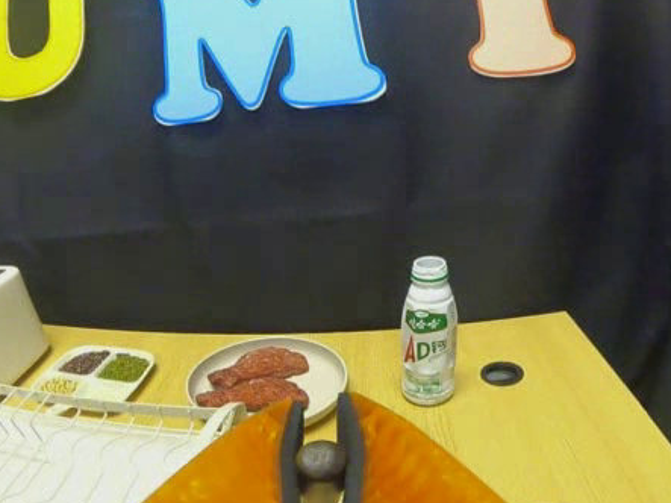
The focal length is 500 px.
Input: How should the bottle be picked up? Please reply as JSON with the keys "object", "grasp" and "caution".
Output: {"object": "white bottle with green and red print", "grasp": "close gently around the middle of the body from the side", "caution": "keep it upright and avoid squeezing hard or tipping it"}
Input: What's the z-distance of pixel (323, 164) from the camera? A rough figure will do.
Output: approx. 648 millimetres
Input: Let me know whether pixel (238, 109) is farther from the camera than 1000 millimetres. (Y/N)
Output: N
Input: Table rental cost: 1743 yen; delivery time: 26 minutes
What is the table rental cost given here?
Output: 1743 yen
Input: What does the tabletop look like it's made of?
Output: Light wood or wood-look laminate
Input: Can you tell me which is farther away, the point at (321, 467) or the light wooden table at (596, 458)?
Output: the light wooden table
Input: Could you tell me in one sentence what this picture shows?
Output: A gripper with orange fingers reaches over a tabletop holding a plate of reddish-brown meat-like pieces, a white bottle, a small divided dish and a white wire rack, with a dark curtain and big colourful letters behind.
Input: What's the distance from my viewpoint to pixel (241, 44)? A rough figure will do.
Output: approx. 596 millimetres
